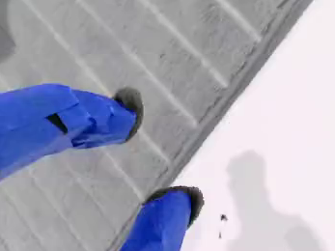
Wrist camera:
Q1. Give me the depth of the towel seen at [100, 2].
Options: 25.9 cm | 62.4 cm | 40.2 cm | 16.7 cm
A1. 25.9 cm

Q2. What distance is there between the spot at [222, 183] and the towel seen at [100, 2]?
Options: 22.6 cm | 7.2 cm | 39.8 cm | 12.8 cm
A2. 12.8 cm

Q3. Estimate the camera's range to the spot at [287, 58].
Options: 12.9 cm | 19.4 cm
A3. 19.4 cm

